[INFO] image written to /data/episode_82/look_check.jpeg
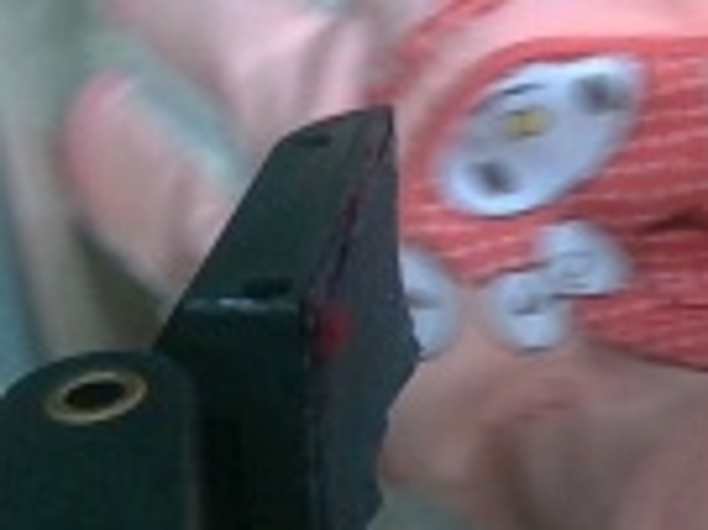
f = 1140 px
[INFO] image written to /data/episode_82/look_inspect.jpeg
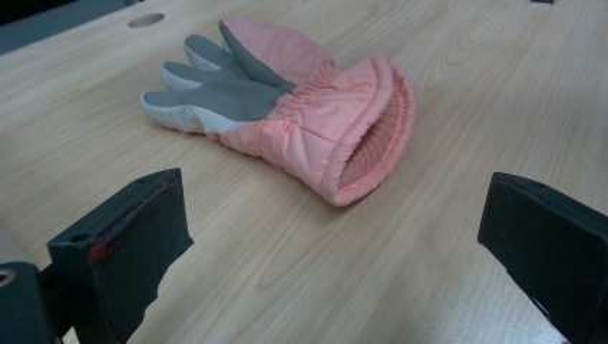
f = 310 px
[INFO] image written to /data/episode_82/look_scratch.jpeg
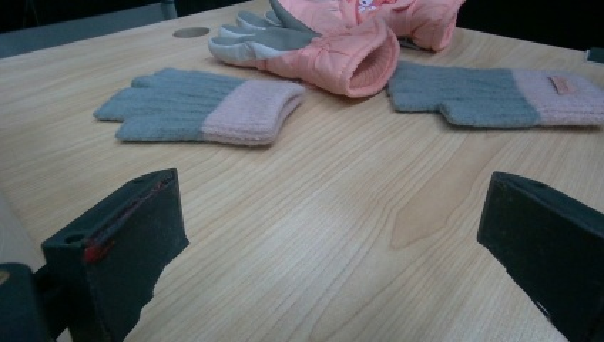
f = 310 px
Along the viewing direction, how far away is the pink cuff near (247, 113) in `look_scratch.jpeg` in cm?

about 22.4 cm

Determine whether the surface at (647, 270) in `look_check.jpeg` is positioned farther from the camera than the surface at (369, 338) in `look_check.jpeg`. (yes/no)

yes

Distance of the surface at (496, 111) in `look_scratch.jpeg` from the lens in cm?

about 23.0 cm

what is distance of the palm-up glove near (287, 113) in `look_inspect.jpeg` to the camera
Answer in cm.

about 17.1 cm

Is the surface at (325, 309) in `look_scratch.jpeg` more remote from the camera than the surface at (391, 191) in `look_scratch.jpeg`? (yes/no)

no

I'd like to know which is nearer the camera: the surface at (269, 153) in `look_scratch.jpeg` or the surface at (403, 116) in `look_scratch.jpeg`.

the surface at (269, 153) in `look_scratch.jpeg`

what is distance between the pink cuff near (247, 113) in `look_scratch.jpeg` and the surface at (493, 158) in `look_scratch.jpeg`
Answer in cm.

about 17.1 cm

